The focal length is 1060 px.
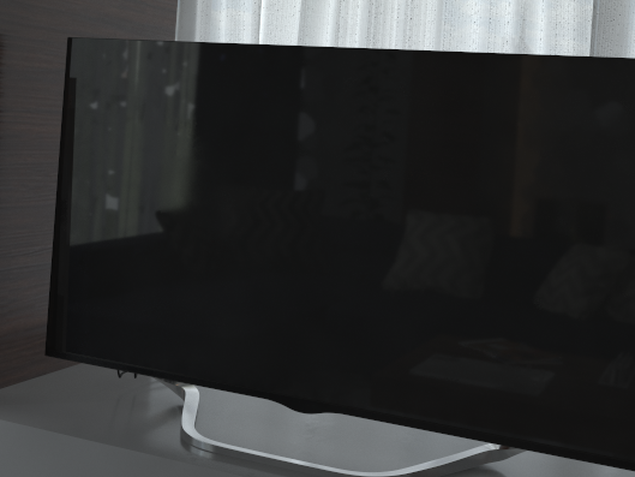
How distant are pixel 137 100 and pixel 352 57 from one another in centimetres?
49

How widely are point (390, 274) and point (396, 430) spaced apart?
44 centimetres

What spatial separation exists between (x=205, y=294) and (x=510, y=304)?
618 mm

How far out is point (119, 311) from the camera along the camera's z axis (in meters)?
2.27

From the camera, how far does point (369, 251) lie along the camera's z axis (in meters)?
2.05

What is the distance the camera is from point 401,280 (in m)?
2.03

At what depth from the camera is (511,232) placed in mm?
1948

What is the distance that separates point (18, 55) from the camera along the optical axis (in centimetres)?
227

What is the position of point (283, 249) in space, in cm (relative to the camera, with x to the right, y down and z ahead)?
(-7, 2, 212)

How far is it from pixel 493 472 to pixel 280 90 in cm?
83

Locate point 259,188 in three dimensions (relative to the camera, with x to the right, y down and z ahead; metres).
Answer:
(-0.12, -0.10, 2.13)

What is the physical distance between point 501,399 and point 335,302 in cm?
35

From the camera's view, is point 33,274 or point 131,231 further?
point 33,274

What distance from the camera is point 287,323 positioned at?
6.97 ft

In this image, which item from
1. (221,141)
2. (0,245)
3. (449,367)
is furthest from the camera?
(0,245)

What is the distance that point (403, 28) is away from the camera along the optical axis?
3379 millimetres

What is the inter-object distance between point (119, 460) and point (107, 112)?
2.35 feet

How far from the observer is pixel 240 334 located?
2.17 meters

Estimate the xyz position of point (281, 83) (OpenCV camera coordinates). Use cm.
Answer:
(-7, -31, 209)

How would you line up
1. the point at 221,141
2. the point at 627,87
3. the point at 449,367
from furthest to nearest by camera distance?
1. the point at 221,141
2. the point at 449,367
3. the point at 627,87

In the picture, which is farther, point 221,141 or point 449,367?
point 221,141

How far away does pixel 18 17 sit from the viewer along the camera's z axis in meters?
2.25

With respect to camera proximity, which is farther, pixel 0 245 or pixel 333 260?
pixel 0 245
